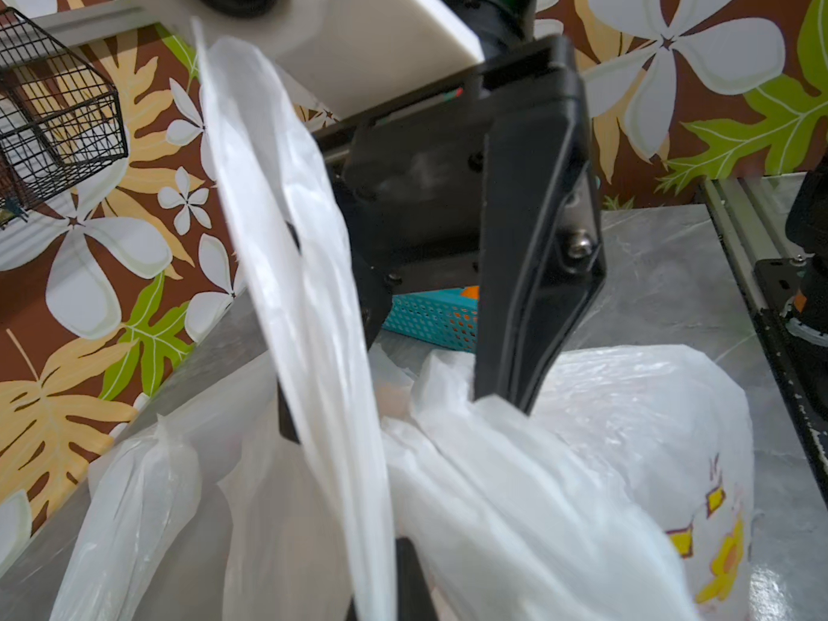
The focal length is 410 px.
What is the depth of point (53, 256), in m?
0.49
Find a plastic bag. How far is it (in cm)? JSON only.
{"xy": [144, 502], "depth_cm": 24.6}
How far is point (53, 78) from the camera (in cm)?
47.4
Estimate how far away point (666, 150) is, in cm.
58.8
